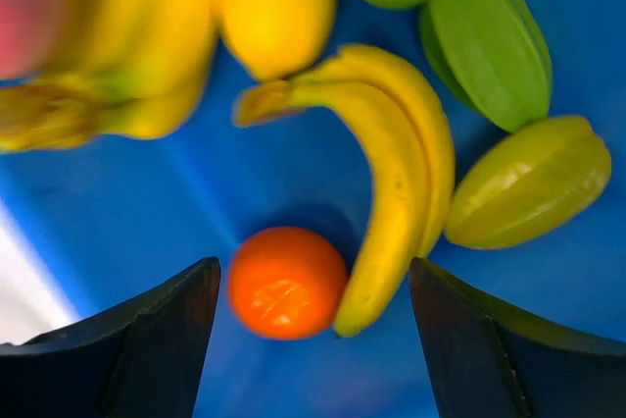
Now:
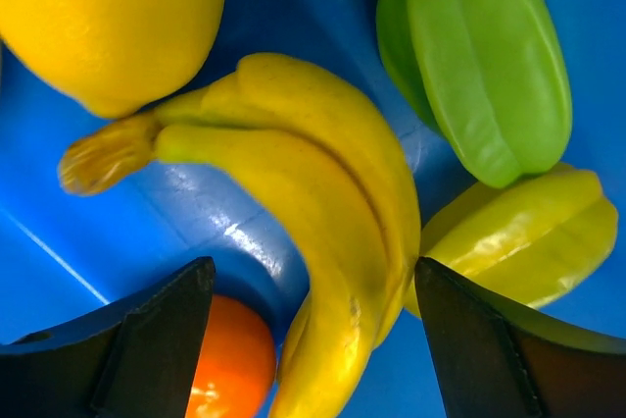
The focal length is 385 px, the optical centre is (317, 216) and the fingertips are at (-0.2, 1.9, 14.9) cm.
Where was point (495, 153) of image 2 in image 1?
[499, 97]
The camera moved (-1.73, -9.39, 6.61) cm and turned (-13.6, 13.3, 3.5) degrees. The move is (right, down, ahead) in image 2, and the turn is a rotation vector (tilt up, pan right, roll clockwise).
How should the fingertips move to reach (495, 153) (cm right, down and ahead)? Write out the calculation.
Same point in image 1: (499, 97)
Lens distortion: small
Without the rotation = (499, 97) rotated by (13.6, -13.3, -3.5) degrees = (402, -8)
Disparity in y = -8 − 153 = -161 px
Pixels from centre = -8 − 216 = -224 px
Depth = (focal length × move down − pixels from centre × move ahead) / disparity = (385 × (-9.39) − (-224) × 6.61) / (-161) = (-3615.15 − (-1480.64)) / (-161) = -2134.51 / (-161) = 13.3 cm
Right of the camera = (x − centre x) × depth / focal length = (495 − 317) × 13.3 / 385 = 6.1 cm
Down from the camera = (y − centre y) × depth / focal length = (153 − 216) × 13.3 / 385 = -2.2 cm
Offset = (right, down, depth) − fingertips = (6.1, -2.2, 13.3) − (-0.2, 1.9, 14.9) = (6.3, -4.1, -1.6) cm
Would the fingertips close on that exact spot? no
